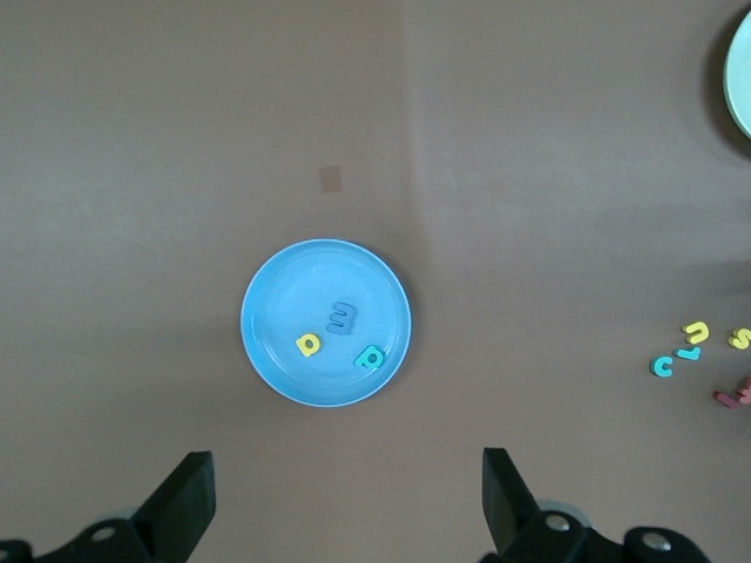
side offset from the jaws to the blue plate at (x=324, y=287): 0.055 m left
the blue plate at (x=324, y=287) approach depth from the jaw tips: 0.381 m
